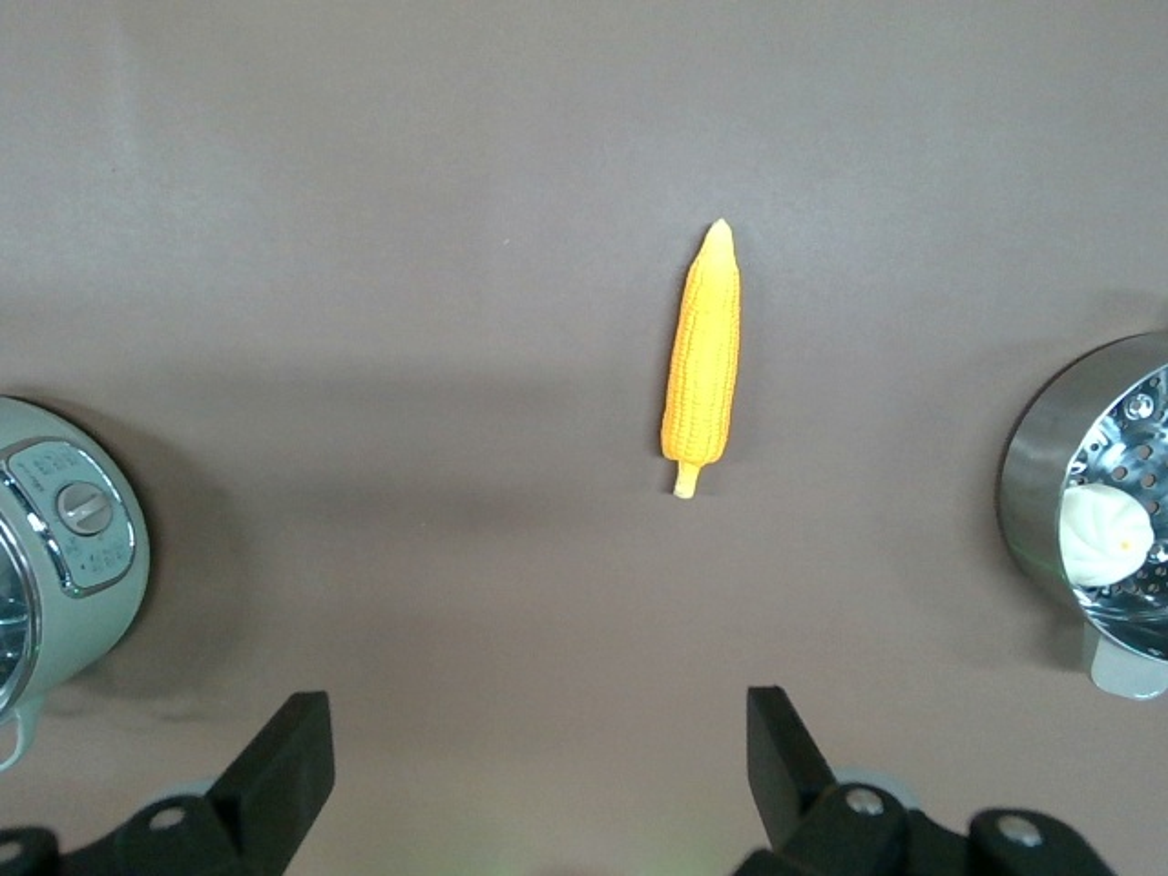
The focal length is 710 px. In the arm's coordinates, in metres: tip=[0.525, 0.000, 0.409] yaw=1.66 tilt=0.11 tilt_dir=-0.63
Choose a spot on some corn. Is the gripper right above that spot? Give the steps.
Corn: at (703, 356)
Spot straight below the gripper: (605, 415)
Offset right in the image ≈ 0.073 m
Offset up in the image ≈ 0.049 m
Image right, in the arm's axes = (cos(yaw), sin(yaw)) = (cos(1.66), sin(1.66)) = (-0.089, 0.996)
Image up, in the arm's axes = (-sin(yaw), cos(yaw)) = (-0.996, -0.089)
Move = offset right × image right + offset up × image up = 0.073 × (-0.089, 0.996) + 0.049 × (-0.996, -0.089) = (-0.055, 0.068) m
Target = tip + move = (0.525, 0.000) + (-0.055, 0.068) = (0.470, 0.068) m
Length of the move = √((-0.055)² + 0.068²) = 0.087 m
Lined up (within 0.02 m)? 0.087 ≥ 0.02, so no
